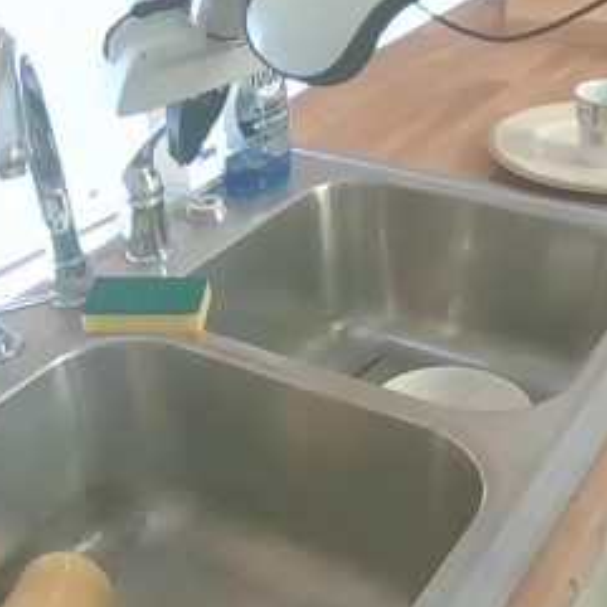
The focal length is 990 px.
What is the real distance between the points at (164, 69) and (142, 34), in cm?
4.1
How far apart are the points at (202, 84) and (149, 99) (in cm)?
5.1
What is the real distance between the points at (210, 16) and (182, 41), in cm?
3.1
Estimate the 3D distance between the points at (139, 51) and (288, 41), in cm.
16.0
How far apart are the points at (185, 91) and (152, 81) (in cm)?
4.1
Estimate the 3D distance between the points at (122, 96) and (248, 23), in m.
0.165
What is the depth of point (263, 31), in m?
0.620
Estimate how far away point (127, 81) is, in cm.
74.2
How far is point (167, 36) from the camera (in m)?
0.734
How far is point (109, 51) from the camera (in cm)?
72.7
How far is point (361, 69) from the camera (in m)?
0.634
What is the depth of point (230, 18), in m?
0.731
